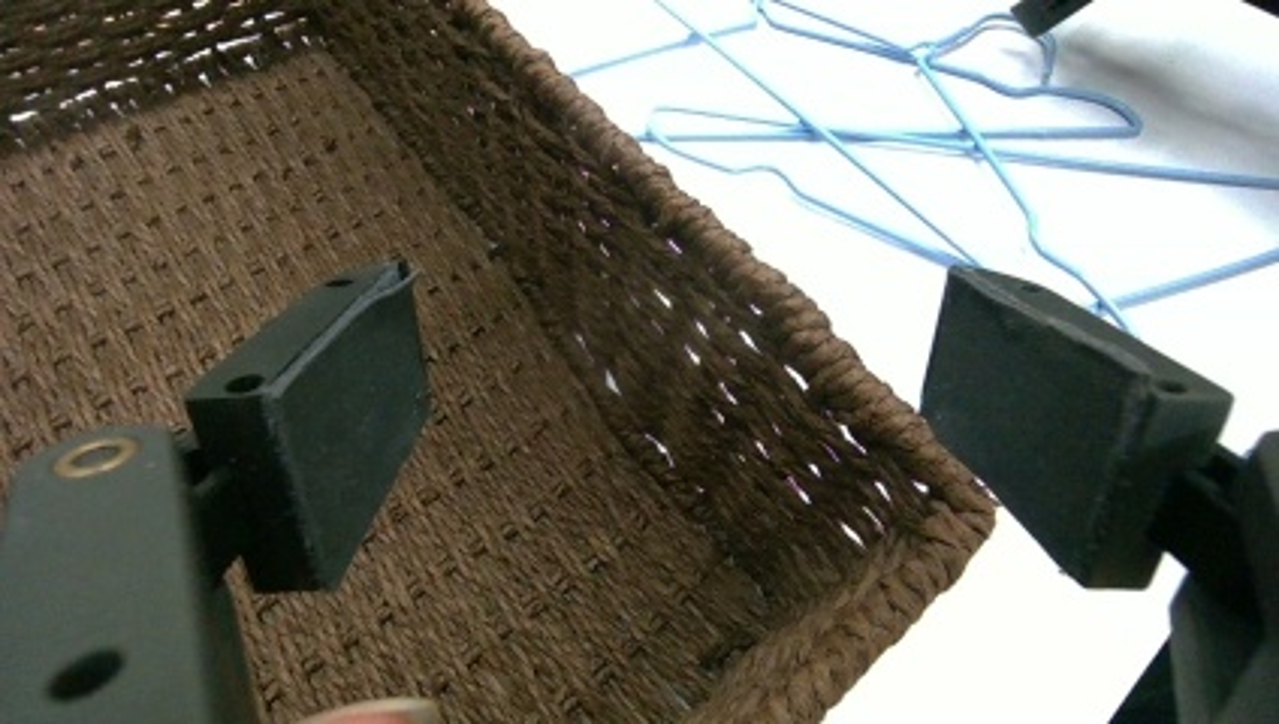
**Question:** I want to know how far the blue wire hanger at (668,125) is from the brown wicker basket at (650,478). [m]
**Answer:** 0.195 metres

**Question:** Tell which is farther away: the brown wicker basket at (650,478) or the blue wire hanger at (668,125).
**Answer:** the blue wire hanger

